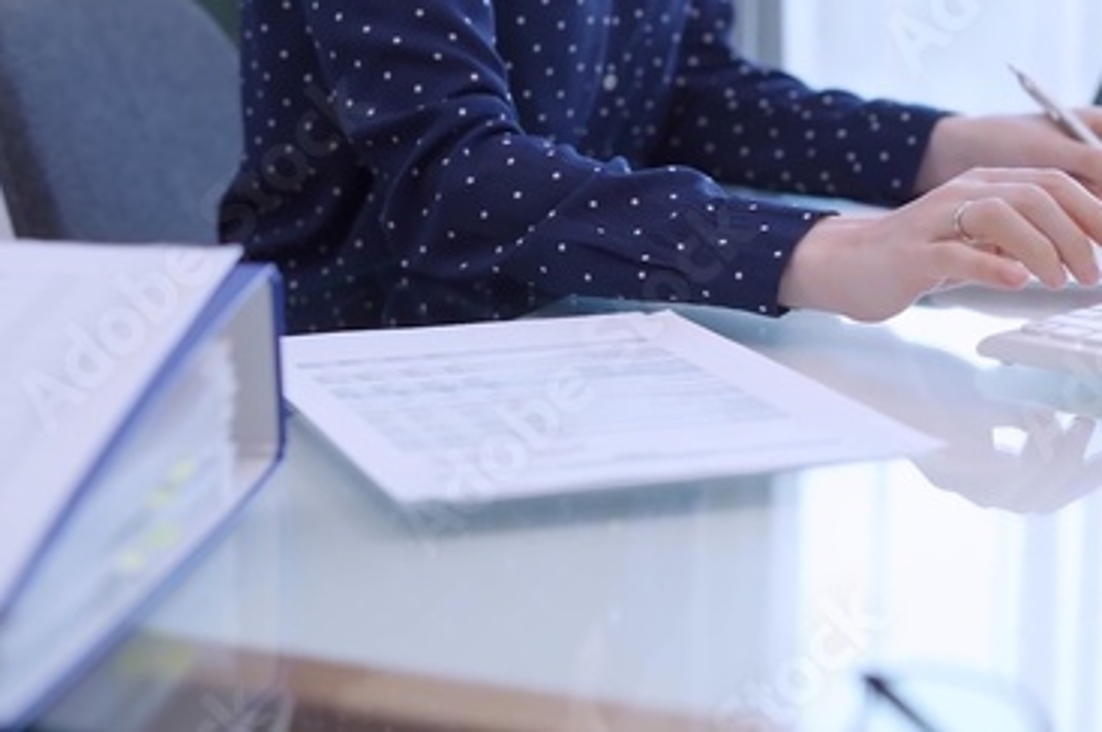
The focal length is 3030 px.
<question>Quick question, how long is the printed document at (572, 409)? (Unit: m) Just the number.</question>
<answer>0.28</answer>
<question>Camera-wise, the gray office chair or the pen, which is closer?</question>
<answer>pen</answer>
<question>Compute the depth of the printed document at (572, 409) in camera coordinates. (Unit: m) Just the number.</question>
<answer>1.30</answer>
